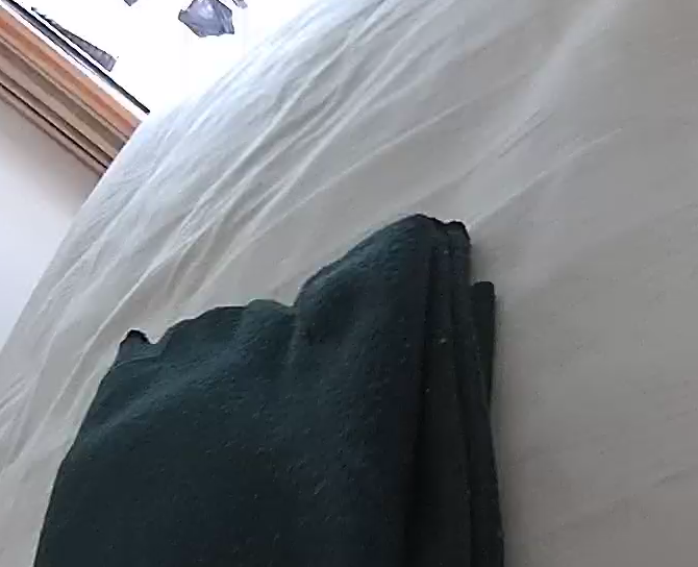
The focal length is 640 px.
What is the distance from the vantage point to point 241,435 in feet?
0.784

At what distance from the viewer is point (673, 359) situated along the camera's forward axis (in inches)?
7.27

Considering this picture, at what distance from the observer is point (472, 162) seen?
342 mm

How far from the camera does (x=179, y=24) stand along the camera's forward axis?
3.386 meters

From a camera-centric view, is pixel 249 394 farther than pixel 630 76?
No

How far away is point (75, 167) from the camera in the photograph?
2.480m

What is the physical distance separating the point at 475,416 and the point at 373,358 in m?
0.042

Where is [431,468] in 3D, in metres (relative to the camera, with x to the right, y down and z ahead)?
(0.026, 0.057, 0.193)

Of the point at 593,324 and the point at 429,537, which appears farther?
the point at 593,324

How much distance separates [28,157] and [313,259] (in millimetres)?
2337

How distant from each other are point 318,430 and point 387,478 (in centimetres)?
3.7

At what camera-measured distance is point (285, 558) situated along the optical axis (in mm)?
188

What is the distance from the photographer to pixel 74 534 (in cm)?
26.2

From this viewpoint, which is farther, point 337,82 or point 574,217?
point 337,82

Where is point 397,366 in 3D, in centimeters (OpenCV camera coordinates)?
(1.7, 2.8, 21.8)

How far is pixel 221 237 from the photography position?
0.530m

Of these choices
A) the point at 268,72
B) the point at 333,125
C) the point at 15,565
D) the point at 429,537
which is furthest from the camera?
the point at 268,72

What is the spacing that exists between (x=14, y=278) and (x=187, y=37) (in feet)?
6.700

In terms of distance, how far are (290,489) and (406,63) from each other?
414 millimetres

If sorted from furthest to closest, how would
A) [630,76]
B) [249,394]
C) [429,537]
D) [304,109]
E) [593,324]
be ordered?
[304,109], [630,76], [249,394], [593,324], [429,537]

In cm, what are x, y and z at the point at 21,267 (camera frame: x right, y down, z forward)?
(-112.5, -10.4, 202.0)

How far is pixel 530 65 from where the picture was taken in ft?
1.243

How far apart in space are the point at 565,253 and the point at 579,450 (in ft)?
0.298
